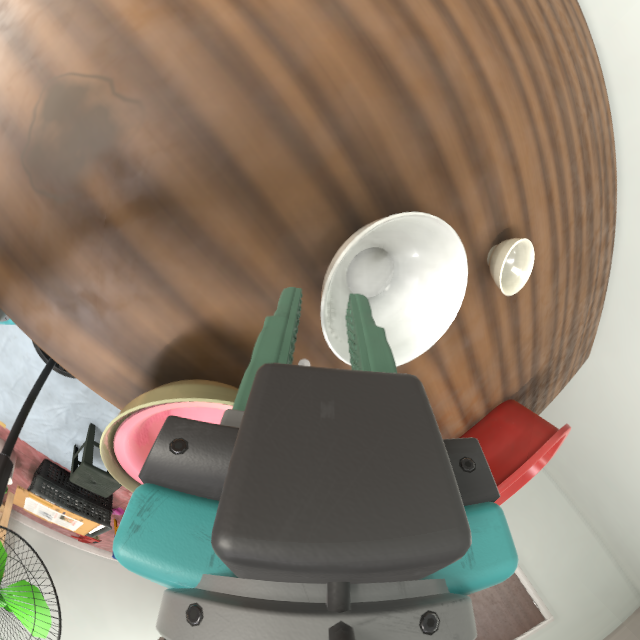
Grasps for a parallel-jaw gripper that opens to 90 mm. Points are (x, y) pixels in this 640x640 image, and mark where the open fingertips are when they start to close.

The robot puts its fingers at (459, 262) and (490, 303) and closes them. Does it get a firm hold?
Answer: No

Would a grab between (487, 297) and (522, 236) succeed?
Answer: Yes

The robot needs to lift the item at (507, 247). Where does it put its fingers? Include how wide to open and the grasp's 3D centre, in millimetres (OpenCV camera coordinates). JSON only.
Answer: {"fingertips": [[485, 293], [513, 223]], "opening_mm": 86, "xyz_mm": [198, -67, 264]}

